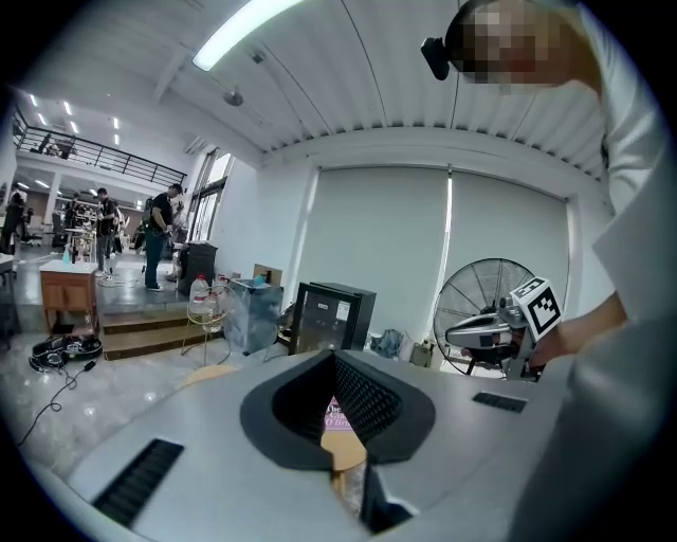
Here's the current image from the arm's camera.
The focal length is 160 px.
The point at x=449, y=187 appears at a camera distance of 5 feet.
Between the book seen at x=336, y=414 and the point at x=384, y=133, the more distant from the lens is the point at x=384, y=133.
The estimated depth of the point at x=281, y=125 from the camera is 5 feet.
The point at x=229, y=209 has a depth from the camera of 9 feet.
Looking through the camera, the point at x=199, y=193 is about 14 feet away.
